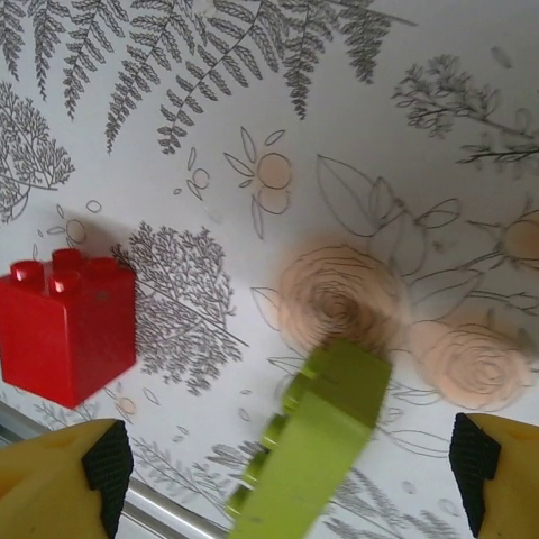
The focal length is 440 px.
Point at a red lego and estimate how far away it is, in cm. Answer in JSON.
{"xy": [66, 327], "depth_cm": 13.1}
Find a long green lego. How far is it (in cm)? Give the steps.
Position in the image: (316, 444)
Edges: (266, 427), (348, 471)
Span in pixels = √((348 − 266)² + (471 − 427)²) = 93 px
Physical span ≈ 2.5 cm
Depth = focal length × physical span ÷ span in pixels = 440 × 2.5 ÷ 93 = 11.8 cm
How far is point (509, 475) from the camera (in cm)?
7.2
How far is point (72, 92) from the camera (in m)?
0.14
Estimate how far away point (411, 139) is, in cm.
11.0
